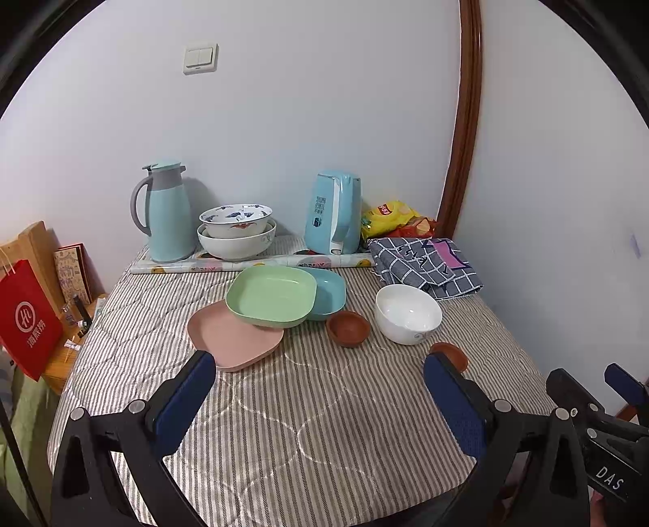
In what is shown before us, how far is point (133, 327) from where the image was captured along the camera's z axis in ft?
1.186

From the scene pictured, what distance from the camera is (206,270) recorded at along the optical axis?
52.2 centimetres

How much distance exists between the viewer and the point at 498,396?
31.2 centimetres

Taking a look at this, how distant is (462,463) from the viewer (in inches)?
8.88

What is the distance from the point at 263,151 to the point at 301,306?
0.447 m

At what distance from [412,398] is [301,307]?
8.82 inches

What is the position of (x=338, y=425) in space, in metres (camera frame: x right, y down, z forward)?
(0.023, 0.184, 0.281)

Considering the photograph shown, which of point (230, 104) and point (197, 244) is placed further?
point (197, 244)

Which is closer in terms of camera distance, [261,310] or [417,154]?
[261,310]

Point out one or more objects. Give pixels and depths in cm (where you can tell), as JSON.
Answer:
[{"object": "blue plate", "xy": [329, 291], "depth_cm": 50.6}, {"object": "red bag", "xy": [26, 318]}, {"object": "blue thermos jug", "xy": [166, 211], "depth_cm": 48.3}, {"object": "folded checked cloth", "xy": [426, 261], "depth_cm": 57.8}, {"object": "blue kettle", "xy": [334, 213], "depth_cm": 55.9}, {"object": "green square plate", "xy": [270, 294], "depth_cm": 43.4}]

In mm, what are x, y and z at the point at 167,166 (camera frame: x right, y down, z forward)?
(-343, -261, 439)

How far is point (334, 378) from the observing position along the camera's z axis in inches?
13.48

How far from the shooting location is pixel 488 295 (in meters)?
0.648

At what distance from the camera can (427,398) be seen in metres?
0.318

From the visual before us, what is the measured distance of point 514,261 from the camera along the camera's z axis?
540mm

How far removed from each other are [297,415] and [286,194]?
0.569 metres

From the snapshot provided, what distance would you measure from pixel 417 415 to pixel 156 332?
1.451 feet

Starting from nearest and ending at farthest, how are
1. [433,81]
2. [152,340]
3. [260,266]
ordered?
[152,340] < [260,266] < [433,81]
